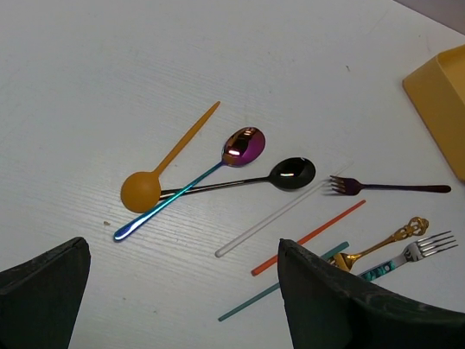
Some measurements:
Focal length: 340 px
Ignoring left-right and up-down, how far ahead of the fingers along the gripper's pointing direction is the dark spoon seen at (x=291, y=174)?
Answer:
8.1 inches
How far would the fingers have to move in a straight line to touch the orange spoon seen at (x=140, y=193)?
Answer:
8.6 inches
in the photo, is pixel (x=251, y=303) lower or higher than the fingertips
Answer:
Lower
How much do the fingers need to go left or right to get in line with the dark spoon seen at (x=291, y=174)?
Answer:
Right: 4.7 inches
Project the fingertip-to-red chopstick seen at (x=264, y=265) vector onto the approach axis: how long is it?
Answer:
4.5 inches
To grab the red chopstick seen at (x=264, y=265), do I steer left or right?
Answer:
Right
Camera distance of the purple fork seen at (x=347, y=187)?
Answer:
17.3 inches
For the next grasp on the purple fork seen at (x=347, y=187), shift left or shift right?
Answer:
Right
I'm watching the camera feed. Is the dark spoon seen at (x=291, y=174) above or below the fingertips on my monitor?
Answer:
Above
